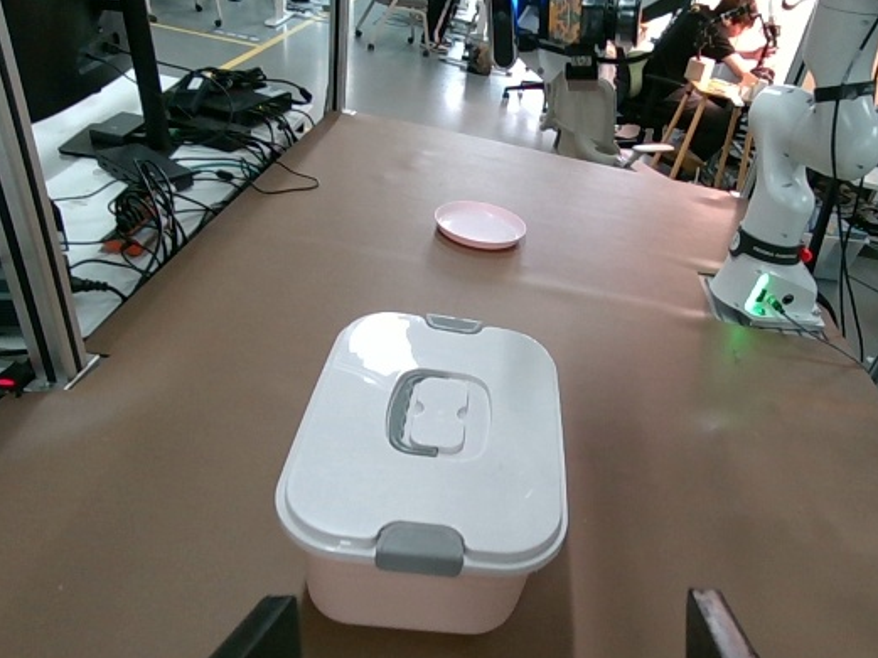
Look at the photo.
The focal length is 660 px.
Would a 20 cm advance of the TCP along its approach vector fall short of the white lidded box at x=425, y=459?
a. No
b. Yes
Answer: b
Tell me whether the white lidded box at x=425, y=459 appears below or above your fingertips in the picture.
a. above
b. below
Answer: a
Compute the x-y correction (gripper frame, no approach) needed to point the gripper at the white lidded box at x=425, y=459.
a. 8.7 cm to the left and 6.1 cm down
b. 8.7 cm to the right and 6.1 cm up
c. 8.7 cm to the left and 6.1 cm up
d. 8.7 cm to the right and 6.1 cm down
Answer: a
